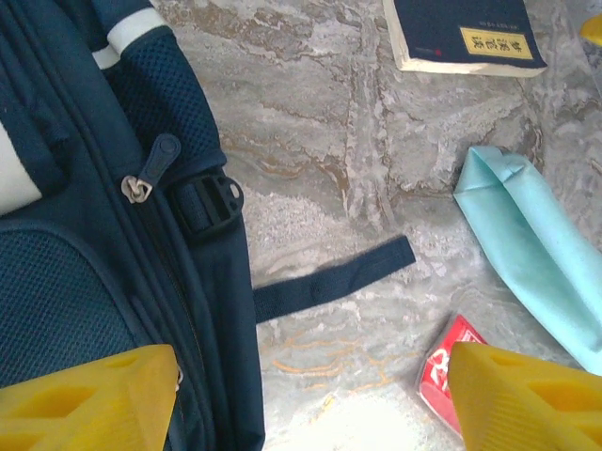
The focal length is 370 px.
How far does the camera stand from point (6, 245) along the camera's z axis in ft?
0.47

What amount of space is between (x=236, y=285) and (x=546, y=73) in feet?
1.42

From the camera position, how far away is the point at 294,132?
0.939 feet

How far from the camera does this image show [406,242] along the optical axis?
30.4cm

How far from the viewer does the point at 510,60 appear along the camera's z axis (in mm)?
374

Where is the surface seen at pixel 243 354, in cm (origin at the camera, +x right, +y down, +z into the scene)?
(-3.3, 6.9, 19.6)

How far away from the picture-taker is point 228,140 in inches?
10.45

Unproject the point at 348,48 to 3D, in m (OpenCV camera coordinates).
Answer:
(0.037, -0.155, 0.319)

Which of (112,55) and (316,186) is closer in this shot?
(112,55)

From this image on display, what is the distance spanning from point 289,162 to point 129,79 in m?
0.12

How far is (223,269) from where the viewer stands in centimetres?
20.1

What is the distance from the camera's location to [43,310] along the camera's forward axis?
0.485 ft

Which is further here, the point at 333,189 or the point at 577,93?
the point at 577,93

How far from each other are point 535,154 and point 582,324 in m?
0.18

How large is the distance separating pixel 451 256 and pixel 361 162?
11.5cm

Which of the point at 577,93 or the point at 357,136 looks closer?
the point at 357,136

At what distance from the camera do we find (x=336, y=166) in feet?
0.96

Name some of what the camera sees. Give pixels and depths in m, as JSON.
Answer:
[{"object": "student bag", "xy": [84, 234], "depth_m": 0.166}]
